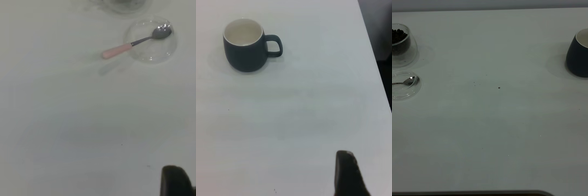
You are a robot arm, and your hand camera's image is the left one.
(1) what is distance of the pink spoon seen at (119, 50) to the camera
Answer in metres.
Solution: approx. 0.560 metres
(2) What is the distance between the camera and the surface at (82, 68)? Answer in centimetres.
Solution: approx. 54.9 centimetres
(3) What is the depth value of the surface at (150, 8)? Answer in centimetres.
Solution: approx. 60.2 centimetres
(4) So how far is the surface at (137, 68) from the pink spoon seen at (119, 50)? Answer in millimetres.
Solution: approx. 45 millimetres
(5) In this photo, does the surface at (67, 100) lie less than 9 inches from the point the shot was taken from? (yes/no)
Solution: no
